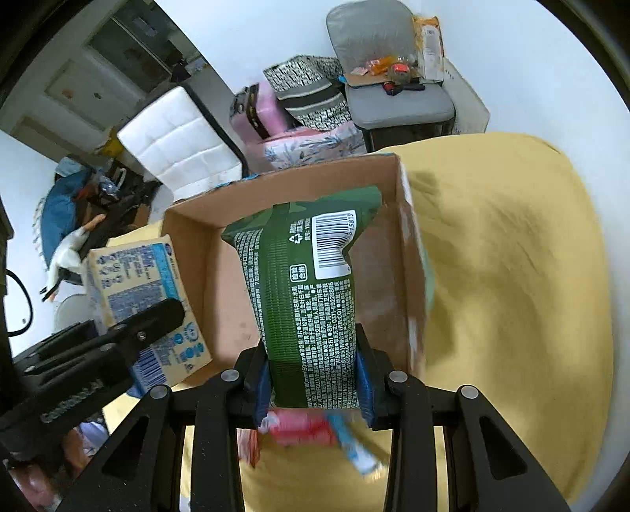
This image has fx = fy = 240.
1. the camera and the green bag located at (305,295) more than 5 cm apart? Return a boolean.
True
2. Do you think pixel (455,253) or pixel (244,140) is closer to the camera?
Pixel (455,253), by the look of it.
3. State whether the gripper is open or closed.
Closed on a packet
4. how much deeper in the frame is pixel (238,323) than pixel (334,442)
Estimated 7 cm.
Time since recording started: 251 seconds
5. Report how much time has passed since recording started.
251 seconds have passed since recording started.
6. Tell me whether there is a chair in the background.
Yes, there is a grey chair in the background.
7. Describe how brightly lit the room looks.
The room looks brightly lit, with pale walls and clearly visible objects.
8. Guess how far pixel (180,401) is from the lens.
6 cm, roughly.
